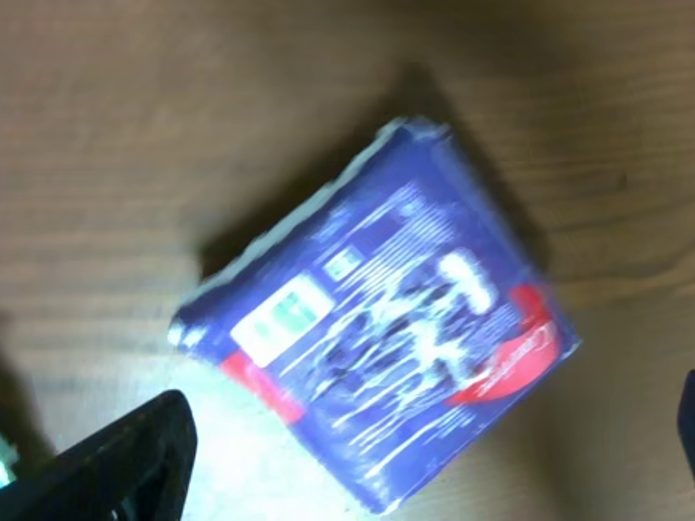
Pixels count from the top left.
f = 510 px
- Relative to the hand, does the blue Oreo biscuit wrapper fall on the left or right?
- Left.
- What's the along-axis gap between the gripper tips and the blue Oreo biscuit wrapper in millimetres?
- 95mm.
